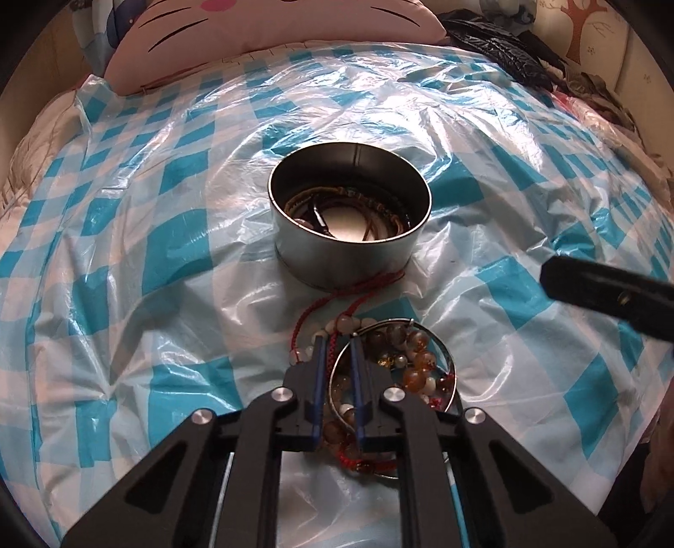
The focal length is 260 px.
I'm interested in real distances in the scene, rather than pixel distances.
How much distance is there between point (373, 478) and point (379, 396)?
56 millimetres

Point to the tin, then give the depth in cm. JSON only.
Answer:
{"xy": [350, 253], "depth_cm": 12.5}

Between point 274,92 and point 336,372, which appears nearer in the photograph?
point 336,372

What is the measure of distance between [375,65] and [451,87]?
7.20 inches

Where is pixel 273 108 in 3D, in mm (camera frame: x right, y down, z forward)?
(-88, -237, 287)

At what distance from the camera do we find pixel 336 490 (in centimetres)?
9.0

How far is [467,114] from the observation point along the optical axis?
0.916 feet

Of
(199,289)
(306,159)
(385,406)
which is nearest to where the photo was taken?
(385,406)

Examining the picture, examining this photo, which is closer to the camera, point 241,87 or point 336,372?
point 336,372

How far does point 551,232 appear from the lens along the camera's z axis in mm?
180

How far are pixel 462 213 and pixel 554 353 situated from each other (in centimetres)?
13.0

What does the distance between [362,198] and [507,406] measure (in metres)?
0.17

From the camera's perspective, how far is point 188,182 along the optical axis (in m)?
0.19

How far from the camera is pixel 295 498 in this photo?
8.3 cm

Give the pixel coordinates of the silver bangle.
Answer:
(438, 350)

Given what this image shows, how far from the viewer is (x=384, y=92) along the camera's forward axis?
29.3 cm

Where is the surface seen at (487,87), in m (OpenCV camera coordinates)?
(0.298, -0.387, 0.340)

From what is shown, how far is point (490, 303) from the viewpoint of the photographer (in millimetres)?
147

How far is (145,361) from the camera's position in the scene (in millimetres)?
122
